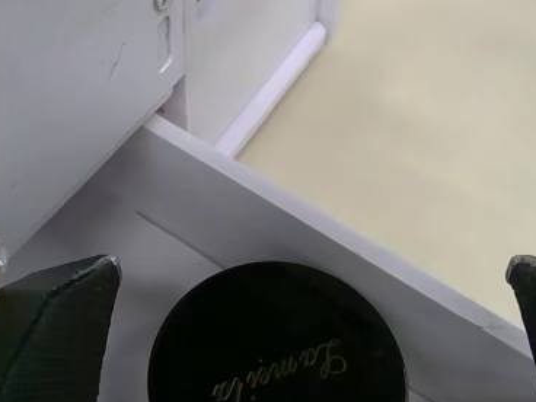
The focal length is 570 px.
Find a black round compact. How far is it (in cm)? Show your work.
Location: (280, 383)
Endpoints: (149, 394), (407, 394)
Size in pixels = 407 - 149 = 258 px
Real size: about 4.9 cm
Depth = focal length * real size / size in pixels = 570 * 4.9 / 258 = 10.8 cm
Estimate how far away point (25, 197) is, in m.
0.099
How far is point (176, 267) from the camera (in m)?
0.160
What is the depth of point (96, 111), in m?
0.109
